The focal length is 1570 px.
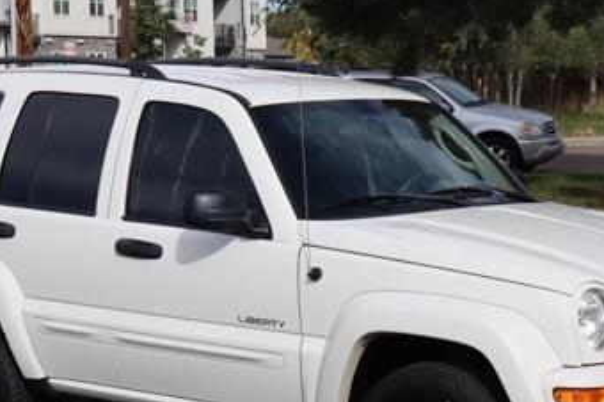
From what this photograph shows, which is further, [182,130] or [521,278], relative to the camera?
[182,130]

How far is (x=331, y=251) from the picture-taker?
6121 mm

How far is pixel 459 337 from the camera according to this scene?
5.66 metres

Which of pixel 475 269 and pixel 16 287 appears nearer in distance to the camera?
pixel 475 269

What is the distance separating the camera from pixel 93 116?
7140 millimetres

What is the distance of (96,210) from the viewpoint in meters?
6.92

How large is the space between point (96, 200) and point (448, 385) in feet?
6.60

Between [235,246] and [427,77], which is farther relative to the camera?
[427,77]

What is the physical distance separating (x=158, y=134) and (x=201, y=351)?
3.39 feet

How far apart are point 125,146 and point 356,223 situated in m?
1.27

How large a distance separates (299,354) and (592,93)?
42.5 m

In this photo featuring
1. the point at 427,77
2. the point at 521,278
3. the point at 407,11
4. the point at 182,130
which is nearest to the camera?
the point at 521,278

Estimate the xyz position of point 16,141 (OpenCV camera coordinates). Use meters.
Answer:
(-1.34, -0.28, 7.40)

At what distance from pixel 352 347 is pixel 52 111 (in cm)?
213

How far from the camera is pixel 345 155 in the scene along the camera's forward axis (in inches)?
263

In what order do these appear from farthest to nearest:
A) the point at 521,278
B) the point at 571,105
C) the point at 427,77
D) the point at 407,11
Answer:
the point at 571,105 > the point at 427,77 > the point at 407,11 > the point at 521,278

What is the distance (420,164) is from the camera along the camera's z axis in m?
6.88

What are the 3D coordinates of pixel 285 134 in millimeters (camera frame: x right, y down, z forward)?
(-71, -281, 6639)

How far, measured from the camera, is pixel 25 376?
7.18 metres

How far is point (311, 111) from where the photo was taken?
6.85m

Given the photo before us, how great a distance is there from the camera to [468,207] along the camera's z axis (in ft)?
21.6

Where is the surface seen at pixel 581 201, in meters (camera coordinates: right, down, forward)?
(3.45, 0.01, 19.35)

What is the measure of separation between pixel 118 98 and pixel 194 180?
64 cm
